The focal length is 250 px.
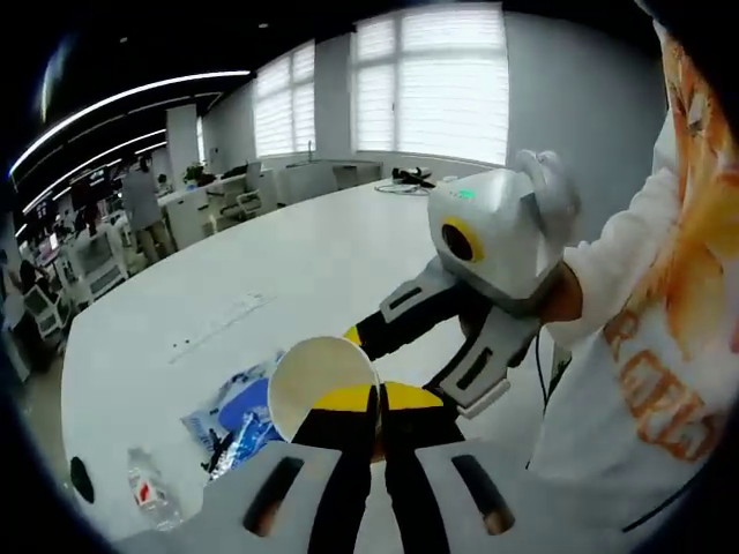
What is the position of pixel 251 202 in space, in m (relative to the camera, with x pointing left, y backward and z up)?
(1.549, -2.612, 0.898)

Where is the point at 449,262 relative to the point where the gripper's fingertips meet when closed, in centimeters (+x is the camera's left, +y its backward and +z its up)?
(-4.7, -2.1, 5.9)

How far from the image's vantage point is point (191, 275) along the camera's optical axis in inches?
23.32

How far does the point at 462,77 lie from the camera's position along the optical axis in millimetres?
1616

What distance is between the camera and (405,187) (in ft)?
4.84

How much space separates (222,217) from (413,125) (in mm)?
2634

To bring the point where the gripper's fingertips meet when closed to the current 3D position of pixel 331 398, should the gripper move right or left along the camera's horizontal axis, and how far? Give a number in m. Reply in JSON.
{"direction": "left", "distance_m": 0.018}

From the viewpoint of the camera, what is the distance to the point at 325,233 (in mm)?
823

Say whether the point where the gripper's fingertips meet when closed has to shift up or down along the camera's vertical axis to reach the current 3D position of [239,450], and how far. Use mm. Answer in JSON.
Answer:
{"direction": "down", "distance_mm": 156}

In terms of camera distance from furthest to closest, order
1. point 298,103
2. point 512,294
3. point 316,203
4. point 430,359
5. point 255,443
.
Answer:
point 298,103, point 316,203, point 430,359, point 255,443, point 512,294

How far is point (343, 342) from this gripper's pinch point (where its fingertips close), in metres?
0.03

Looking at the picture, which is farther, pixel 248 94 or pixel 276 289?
pixel 248 94

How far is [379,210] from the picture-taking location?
3.454 feet

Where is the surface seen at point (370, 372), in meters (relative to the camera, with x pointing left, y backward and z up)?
(0.004, -0.129, -0.054)

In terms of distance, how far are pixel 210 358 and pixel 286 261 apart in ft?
1.19

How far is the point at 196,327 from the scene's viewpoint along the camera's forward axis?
1.365 ft

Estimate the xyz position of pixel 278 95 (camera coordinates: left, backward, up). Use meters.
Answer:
(1.587, -2.891, 2.899)

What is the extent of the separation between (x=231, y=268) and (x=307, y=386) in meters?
0.63

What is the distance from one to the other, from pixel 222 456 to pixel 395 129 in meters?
2.75

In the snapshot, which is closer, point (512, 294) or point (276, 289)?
point (512, 294)

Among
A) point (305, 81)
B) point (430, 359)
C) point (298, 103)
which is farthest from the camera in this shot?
point (298, 103)

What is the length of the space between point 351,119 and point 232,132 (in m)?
3.39

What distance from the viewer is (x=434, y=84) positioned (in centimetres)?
179.1

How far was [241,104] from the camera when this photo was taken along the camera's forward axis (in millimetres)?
3415

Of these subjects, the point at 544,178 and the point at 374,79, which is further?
the point at 374,79

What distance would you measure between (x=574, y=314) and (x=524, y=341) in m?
0.08

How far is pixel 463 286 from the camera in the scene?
6.19 inches
